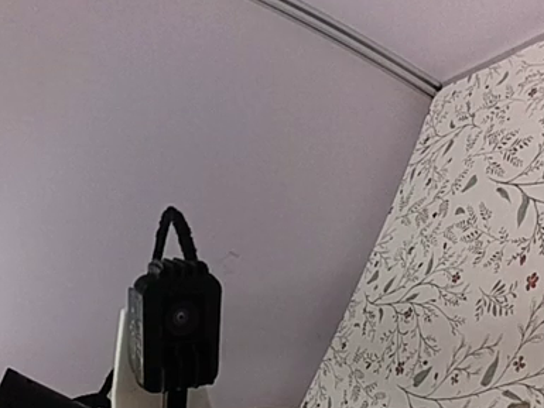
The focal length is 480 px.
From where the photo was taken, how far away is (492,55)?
69.1 centimetres

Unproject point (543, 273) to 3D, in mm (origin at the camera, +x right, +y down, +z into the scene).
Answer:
(248, 58, 390)

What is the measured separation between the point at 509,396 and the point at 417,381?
148 millimetres

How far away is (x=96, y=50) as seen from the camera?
762mm

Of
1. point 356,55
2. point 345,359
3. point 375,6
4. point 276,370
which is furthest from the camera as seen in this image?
point 356,55

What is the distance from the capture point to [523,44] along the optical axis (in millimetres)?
593

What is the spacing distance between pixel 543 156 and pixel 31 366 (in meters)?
0.803

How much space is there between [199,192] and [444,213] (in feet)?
1.270

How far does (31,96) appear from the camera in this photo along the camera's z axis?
0.734 m

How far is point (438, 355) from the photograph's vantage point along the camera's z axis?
483mm

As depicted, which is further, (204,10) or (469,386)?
(204,10)

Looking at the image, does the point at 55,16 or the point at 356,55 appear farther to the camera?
the point at 356,55

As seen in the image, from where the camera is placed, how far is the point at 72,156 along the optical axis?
0.744 meters

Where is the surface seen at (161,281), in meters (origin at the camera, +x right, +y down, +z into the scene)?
(-0.044, 0.031, 0.188)

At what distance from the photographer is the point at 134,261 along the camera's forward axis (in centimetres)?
75.5

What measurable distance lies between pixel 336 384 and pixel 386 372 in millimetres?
130

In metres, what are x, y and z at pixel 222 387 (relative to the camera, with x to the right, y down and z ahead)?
(-0.083, 0.310, 0.773)

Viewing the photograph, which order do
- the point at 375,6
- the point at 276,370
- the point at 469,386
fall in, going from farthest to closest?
the point at 276,370 → the point at 375,6 → the point at 469,386

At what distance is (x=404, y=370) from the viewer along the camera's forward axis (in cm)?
52.7

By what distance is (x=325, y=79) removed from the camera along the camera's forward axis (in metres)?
0.845

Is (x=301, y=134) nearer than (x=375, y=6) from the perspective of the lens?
No

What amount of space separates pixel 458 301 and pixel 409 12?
456mm

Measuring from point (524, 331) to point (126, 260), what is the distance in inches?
23.38
